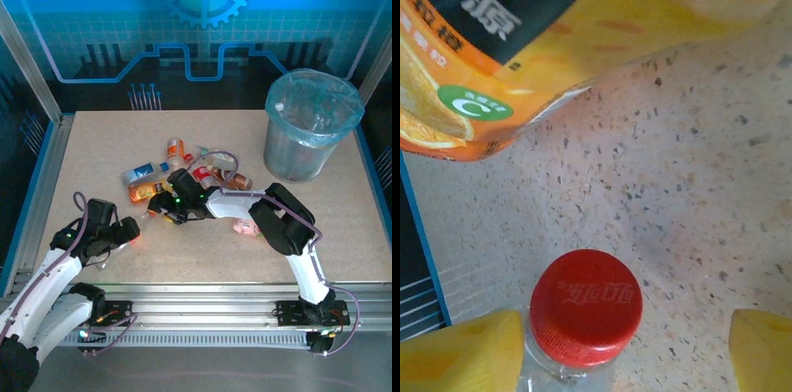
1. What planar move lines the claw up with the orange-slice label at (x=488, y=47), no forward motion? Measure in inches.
Left 0.9 in / up 2.6 in.
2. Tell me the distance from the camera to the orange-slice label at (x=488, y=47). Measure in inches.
~2.4 in.
